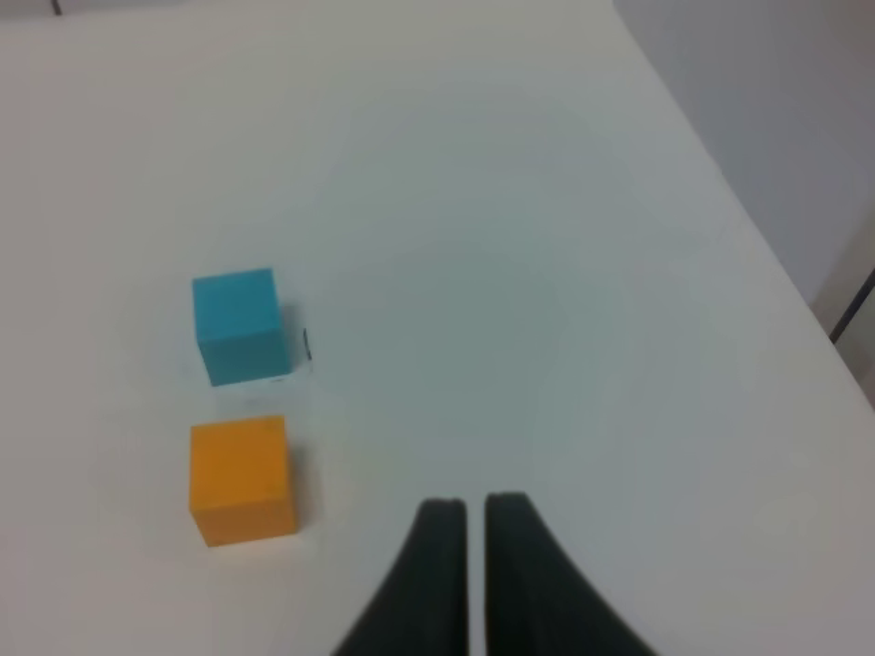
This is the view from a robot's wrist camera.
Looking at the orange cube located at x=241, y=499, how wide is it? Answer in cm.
4

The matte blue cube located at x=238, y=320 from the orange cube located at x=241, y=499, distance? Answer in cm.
9

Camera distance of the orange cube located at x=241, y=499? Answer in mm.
349

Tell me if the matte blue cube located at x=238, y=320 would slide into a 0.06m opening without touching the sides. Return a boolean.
True

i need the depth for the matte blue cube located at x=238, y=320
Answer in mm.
404

